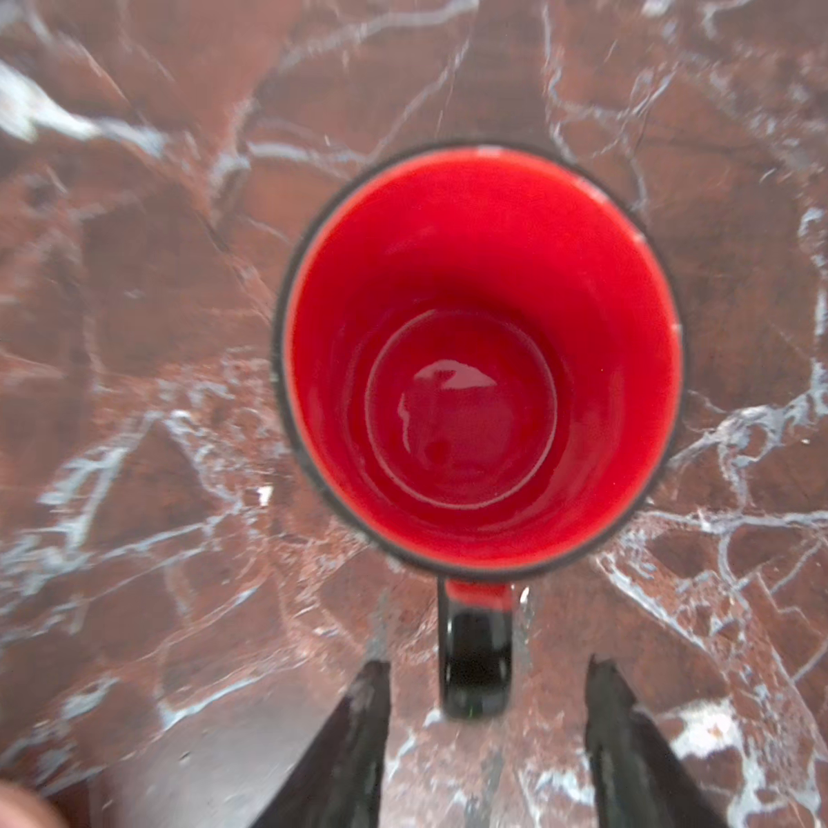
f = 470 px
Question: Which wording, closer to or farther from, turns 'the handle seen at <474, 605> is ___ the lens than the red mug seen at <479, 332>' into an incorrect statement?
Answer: Farther from.

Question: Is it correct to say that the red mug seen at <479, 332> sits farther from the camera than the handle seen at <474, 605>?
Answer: Yes.

